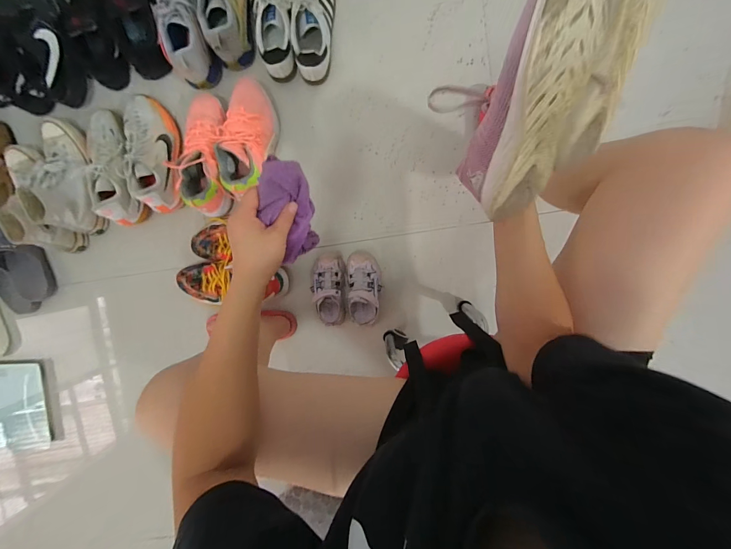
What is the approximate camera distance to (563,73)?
0.29m

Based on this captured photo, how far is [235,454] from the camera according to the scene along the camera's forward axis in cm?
36.7

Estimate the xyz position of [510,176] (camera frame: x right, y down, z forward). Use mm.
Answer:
(159, -108, 343)

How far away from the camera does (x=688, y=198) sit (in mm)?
379

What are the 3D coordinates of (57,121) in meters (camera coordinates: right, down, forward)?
(-0.851, -0.423, 0.864)

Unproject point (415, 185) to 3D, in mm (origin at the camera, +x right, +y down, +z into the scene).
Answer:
(137, -243, 856)

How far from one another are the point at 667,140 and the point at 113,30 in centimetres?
118.3

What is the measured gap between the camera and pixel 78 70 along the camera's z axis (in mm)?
836

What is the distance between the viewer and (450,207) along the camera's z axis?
853 mm

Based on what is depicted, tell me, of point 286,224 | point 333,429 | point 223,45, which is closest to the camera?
point 286,224

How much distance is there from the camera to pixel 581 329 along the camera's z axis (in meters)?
0.46

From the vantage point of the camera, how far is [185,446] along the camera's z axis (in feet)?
1.16

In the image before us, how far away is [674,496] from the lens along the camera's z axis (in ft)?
0.66

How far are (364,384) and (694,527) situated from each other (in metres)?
0.37

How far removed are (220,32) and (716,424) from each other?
39.99 inches

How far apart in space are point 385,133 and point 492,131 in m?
0.55

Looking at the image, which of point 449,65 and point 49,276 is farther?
point 49,276

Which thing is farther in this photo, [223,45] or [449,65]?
[449,65]

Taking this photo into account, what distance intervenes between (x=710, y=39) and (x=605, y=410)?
1.18 m

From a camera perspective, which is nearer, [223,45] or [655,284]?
[655,284]

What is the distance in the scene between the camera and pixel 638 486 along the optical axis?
217 mm

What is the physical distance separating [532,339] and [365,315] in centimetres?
50.2

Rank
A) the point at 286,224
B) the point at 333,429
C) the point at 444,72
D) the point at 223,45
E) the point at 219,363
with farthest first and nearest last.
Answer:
the point at 444,72, the point at 223,45, the point at 333,429, the point at 286,224, the point at 219,363
